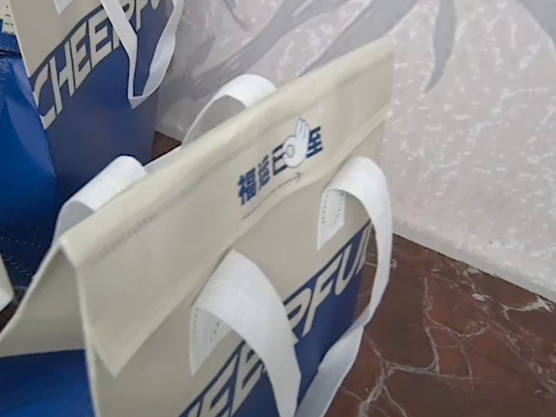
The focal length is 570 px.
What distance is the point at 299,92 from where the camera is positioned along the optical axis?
16.5 cm

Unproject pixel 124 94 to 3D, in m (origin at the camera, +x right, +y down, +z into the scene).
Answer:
(-0.111, -0.076, 0.394)

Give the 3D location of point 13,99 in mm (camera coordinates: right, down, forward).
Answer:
(-162, -62, 330)

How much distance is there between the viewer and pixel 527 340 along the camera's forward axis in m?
0.558

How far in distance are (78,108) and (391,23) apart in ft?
0.977

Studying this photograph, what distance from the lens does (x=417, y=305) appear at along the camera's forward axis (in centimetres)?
53.9

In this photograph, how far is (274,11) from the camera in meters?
0.526

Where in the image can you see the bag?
(210, 306)

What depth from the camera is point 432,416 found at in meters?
0.468

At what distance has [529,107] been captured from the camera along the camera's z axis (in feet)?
1.773

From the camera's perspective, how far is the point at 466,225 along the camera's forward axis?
2.058 feet

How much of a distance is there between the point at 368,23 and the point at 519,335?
0.299 meters

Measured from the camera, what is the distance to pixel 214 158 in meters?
0.138
